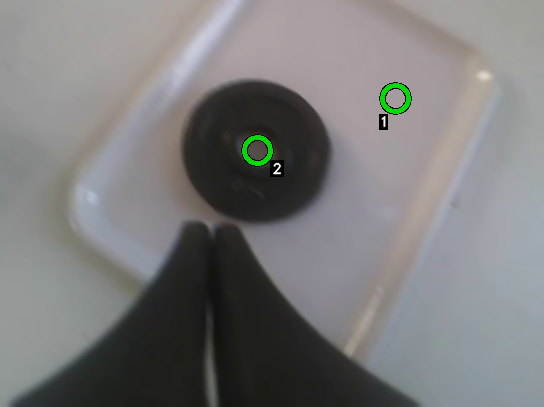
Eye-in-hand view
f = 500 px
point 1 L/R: right
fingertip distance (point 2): 20.1 cm
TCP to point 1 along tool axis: 22.9 cm
